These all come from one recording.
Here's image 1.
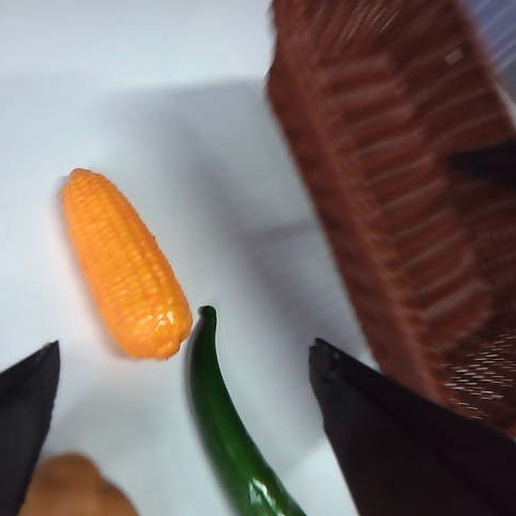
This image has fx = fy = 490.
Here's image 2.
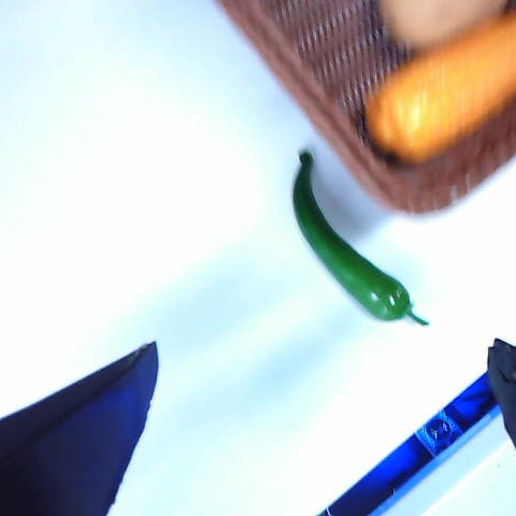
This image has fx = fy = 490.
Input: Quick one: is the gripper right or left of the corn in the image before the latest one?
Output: Right
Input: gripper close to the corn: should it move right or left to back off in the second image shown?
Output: Left
